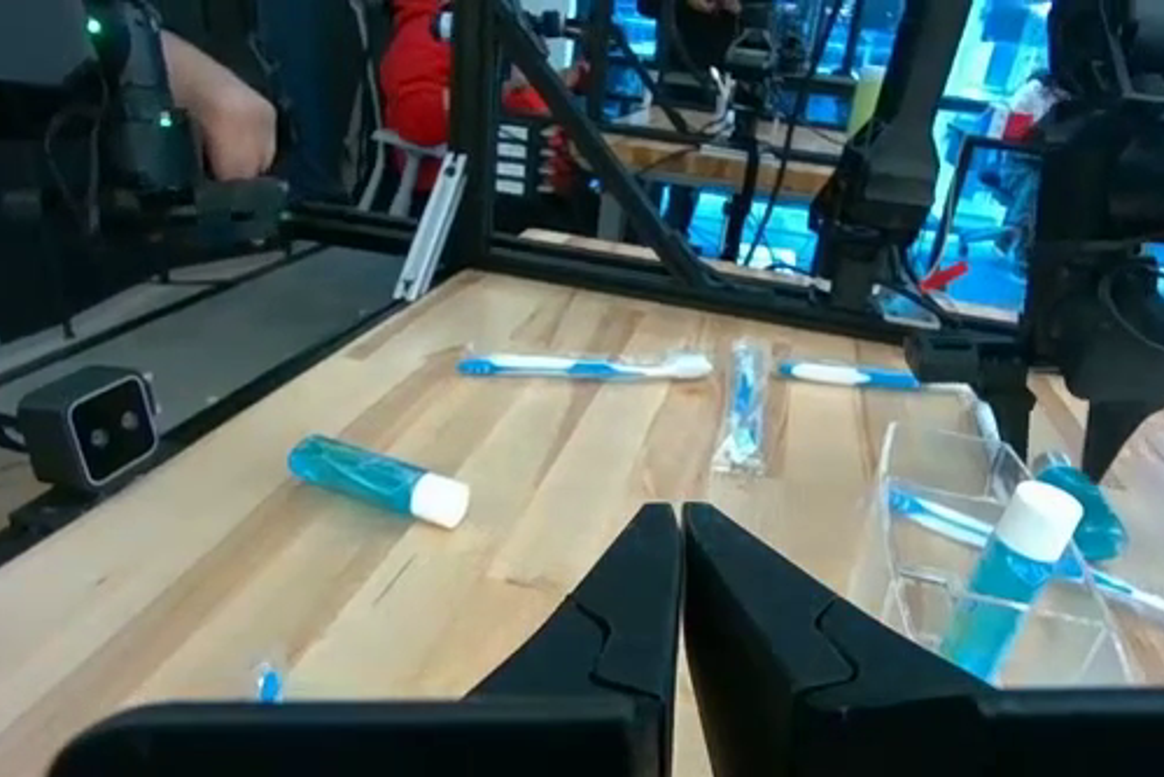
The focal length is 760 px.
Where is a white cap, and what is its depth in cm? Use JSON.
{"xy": [1046, 512], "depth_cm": 24.2}
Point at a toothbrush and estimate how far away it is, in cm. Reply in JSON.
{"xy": [682, 365], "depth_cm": 56.6}
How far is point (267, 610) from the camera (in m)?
0.309
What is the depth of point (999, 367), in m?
0.433
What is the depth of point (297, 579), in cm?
32.8
